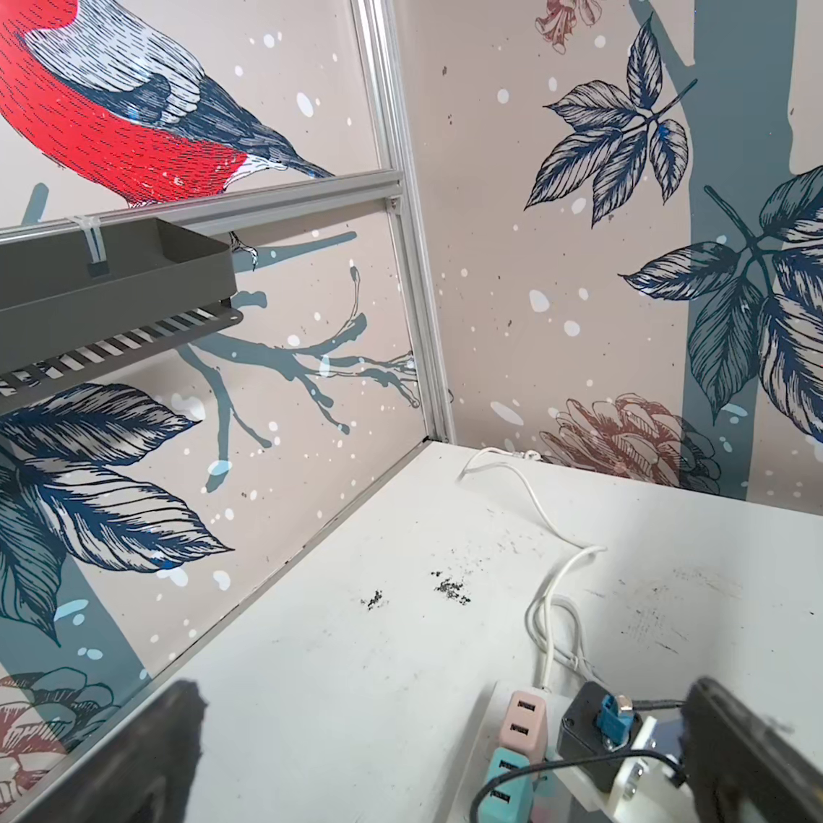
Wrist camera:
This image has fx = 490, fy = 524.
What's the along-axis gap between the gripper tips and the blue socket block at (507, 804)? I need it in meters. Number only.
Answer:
0.111
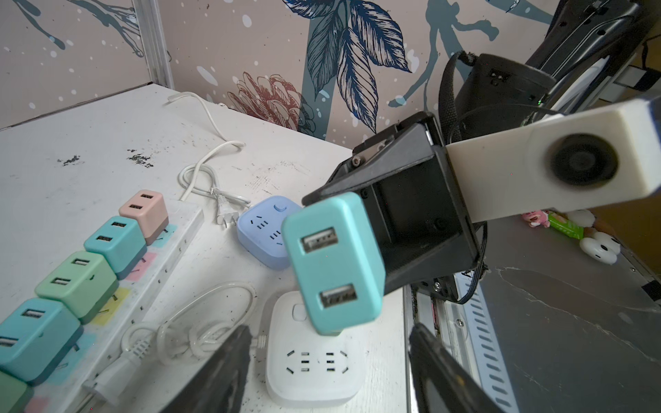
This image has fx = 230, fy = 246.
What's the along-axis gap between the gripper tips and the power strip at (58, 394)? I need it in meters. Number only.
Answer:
0.036
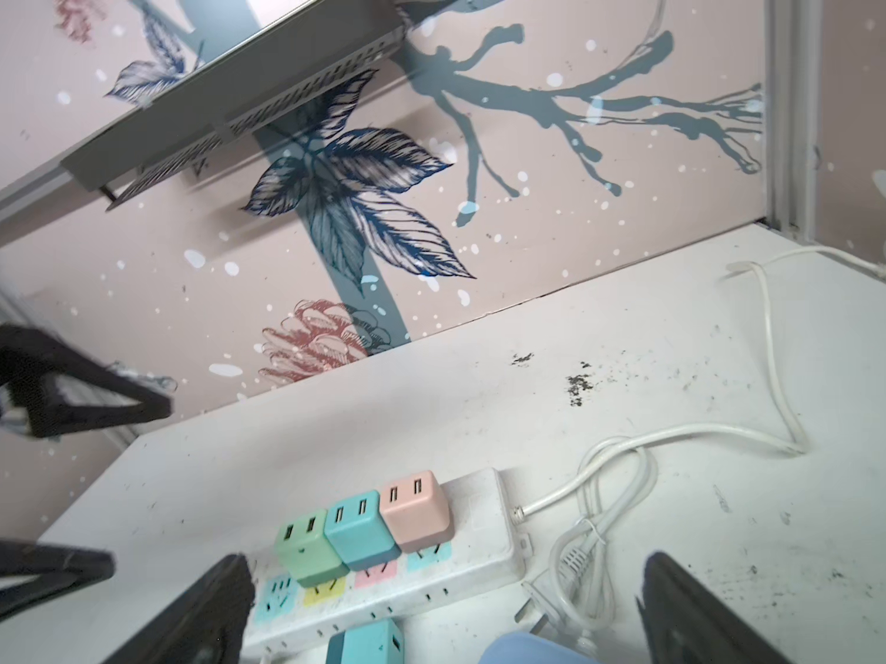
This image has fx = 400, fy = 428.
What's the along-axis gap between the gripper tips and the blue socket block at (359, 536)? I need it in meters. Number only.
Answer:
0.129
